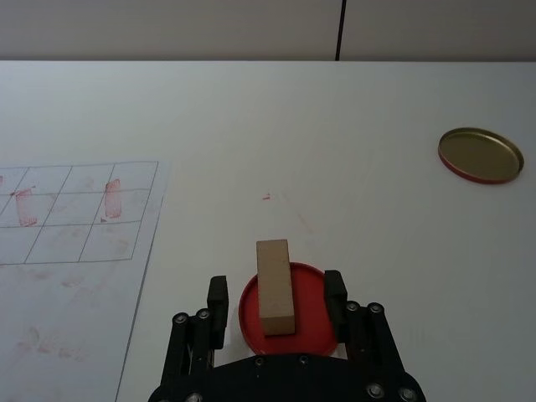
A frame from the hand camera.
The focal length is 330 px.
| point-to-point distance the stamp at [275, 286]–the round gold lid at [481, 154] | 232 millimetres |
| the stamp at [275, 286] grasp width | 18 millimetres |
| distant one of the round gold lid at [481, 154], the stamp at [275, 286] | the round gold lid |
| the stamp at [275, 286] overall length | 54 millimetres |
